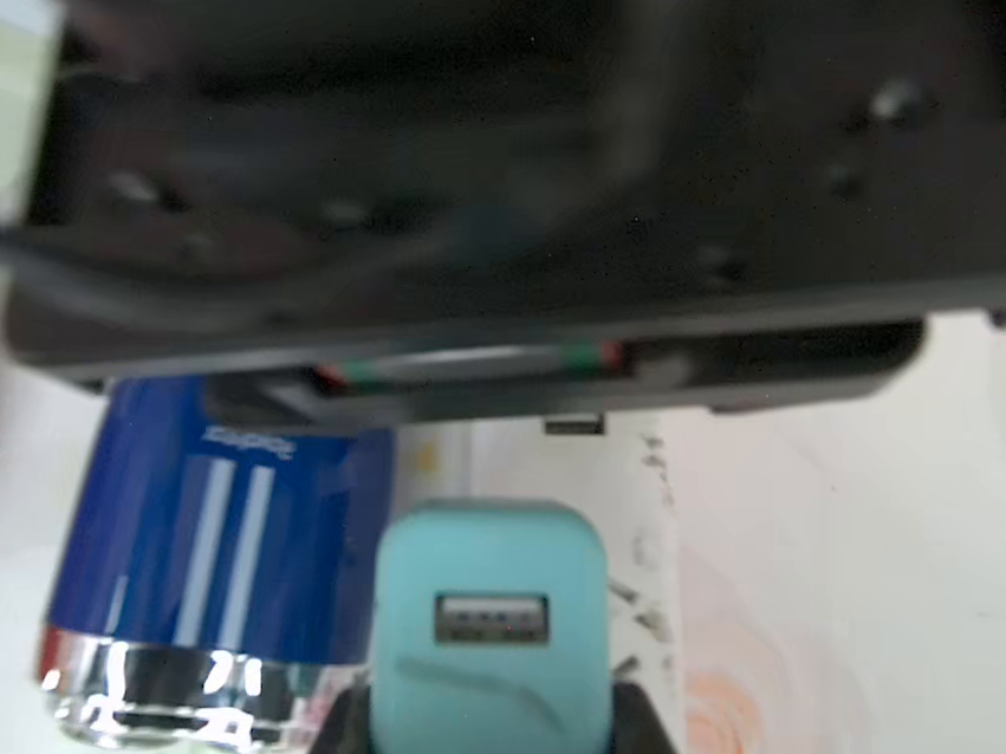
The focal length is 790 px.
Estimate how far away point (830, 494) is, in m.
0.201
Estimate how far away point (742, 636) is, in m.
0.188
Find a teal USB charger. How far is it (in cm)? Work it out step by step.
Pixel: (488, 703)
Opposite edges: (370, 720), (610, 720)
Apparent size = 610 − 370 = 240 px
True size ≈ 2.2 cm
Depth = focal length × true size ÷ apparent size = 790 × 2.2 ÷ 240 = 7.2 cm
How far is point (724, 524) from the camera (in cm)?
19.2
